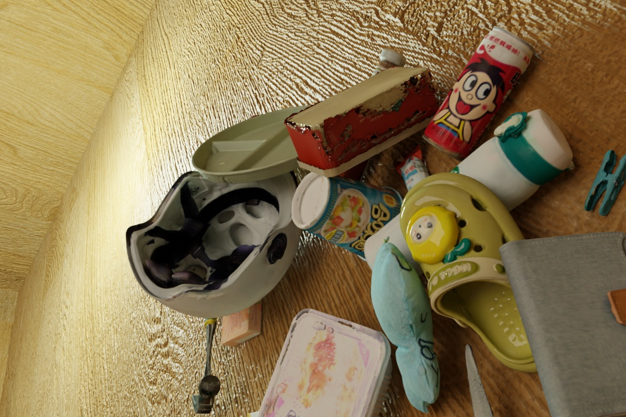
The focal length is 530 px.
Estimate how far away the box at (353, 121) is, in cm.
60.9
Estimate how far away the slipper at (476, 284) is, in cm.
44.0
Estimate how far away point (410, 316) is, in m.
0.47
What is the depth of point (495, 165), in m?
0.48
